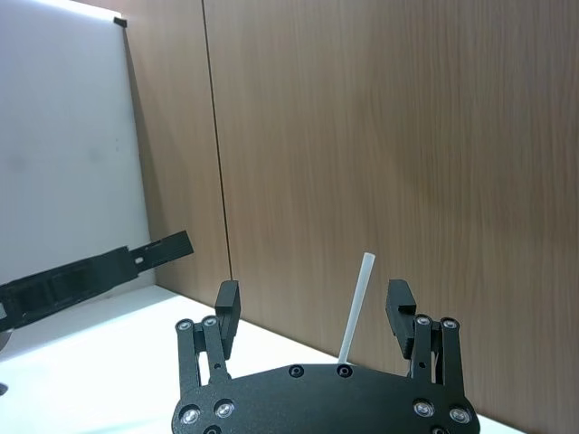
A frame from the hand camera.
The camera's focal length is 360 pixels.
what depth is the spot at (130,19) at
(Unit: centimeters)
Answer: About 80.1 centimeters from the camera.
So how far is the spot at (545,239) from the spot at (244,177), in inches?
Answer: I'd say 16.8 inches.
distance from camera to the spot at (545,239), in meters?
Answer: Approximately 0.310 meters.
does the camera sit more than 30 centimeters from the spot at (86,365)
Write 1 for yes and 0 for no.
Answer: 1
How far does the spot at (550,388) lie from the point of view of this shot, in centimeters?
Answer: 32.7 centimeters or so.
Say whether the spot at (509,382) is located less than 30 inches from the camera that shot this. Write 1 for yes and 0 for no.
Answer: 1
